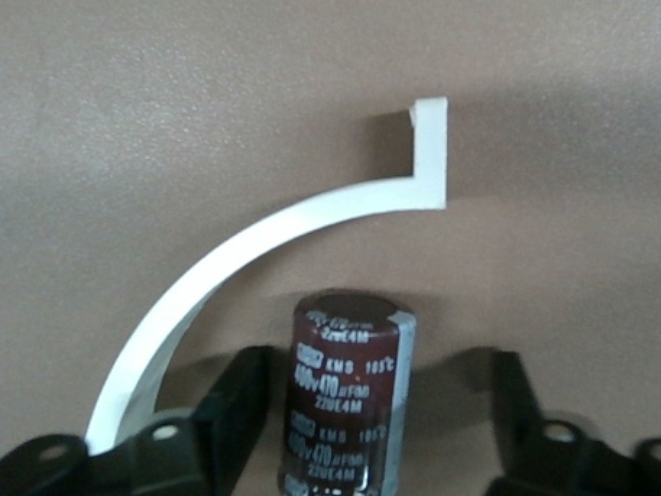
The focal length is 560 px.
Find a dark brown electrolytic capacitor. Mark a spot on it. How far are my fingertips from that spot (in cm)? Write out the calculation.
Where the fingertips would meet: at (378, 395), depth ≈ 16.4 cm
Dark brown electrolytic capacitor: at (347, 402), depth ≈ 12.6 cm
Forward = object depth - fingertip depth = 12.6 - 16.4 = -3.8 cm
Right of the fingertips ≈ -0.5 cm
Down from the fingertips ≈ -1.3 cm
Total distance = sqrt(forward^2 + right^2 + down^2) = sqrt((-3.8)^2 + (-0.5)^2 + (-1.3)^2) = 4.0 cm
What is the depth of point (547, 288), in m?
0.155
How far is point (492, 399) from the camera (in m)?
0.157
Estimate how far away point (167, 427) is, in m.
0.114
